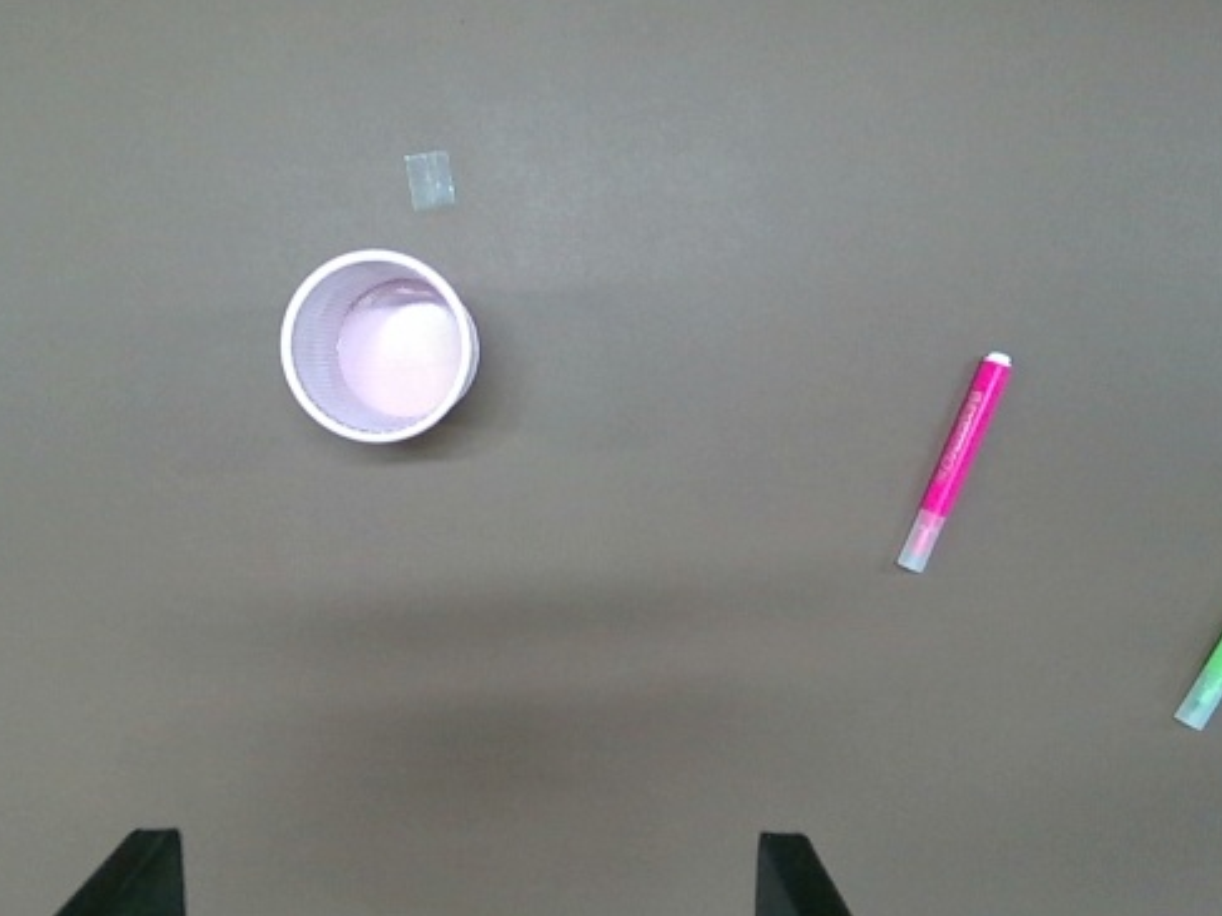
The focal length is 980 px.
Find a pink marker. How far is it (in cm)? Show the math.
Pixel: (992, 375)
Edge pixels: (910, 567), (1000, 355)
Apparent span = sqrt((1000 - 910)^2 + (567 - 355)^2) = 230 px
True span: about 12.8 cm
Distance from the camera = focal length * true span / apparent span = 980 * 12.8 / 230 = 54.5 cm
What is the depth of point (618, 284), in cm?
53.7
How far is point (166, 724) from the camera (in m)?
0.57
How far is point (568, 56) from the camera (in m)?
0.52
